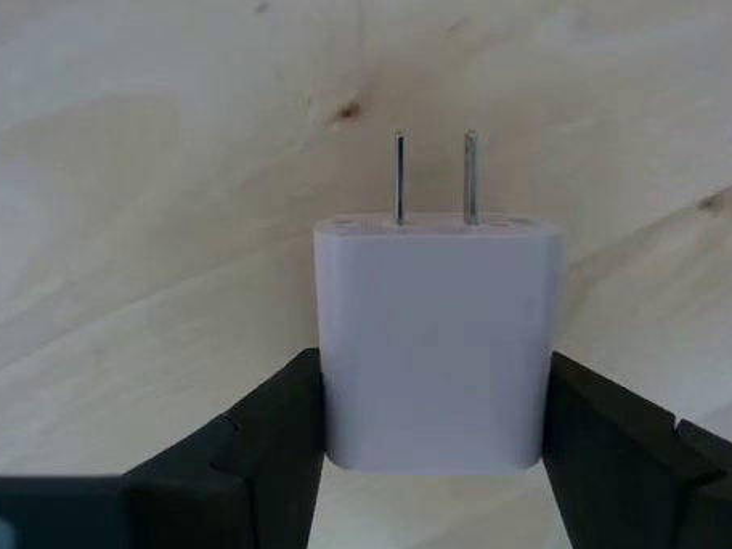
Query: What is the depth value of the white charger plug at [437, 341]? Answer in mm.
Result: ~82 mm
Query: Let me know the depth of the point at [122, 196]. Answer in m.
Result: ~0.10 m
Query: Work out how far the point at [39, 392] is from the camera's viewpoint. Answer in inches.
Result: ~5 in
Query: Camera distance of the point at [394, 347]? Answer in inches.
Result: ~3 in
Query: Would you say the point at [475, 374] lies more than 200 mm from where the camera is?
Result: no
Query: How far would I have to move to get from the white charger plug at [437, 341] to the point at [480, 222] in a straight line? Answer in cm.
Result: ~2 cm
